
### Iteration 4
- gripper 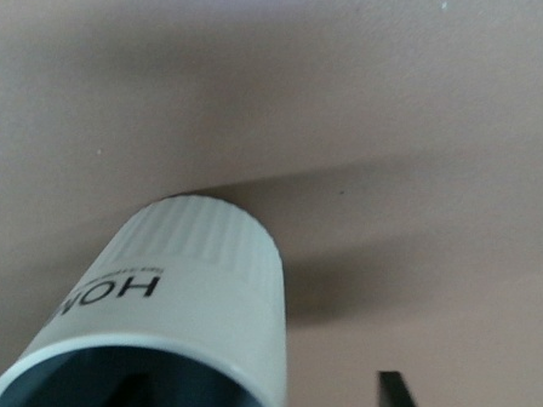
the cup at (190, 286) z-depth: 0.14 m
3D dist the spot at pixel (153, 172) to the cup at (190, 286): 0.07 m
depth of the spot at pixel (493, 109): 0.18 m

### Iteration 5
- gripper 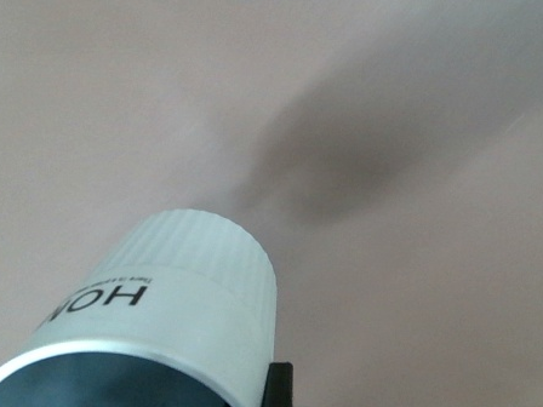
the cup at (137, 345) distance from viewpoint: 0.12 m

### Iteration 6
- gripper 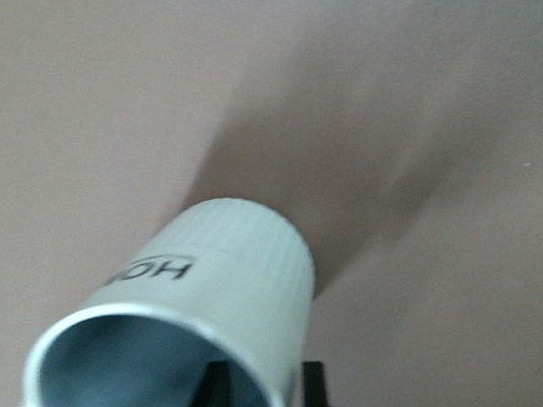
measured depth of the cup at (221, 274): 0.15 m
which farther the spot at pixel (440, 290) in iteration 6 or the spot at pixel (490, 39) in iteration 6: The spot at pixel (440, 290) in iteration 6
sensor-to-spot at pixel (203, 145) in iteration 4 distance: 0.19 m
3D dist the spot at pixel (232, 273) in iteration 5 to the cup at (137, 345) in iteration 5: 0.05 m
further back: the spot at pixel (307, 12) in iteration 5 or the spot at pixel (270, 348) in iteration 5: The spot at pixel (307, 12) in iteration 5
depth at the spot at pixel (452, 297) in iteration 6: 0.21 m
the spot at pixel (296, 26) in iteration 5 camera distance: 0.27 m
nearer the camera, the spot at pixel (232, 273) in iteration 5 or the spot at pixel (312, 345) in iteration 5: The spot at pixel (232, 273) in iteration 5
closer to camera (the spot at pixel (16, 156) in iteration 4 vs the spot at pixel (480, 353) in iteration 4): The spot at pixel (16, 156) in iteration 4
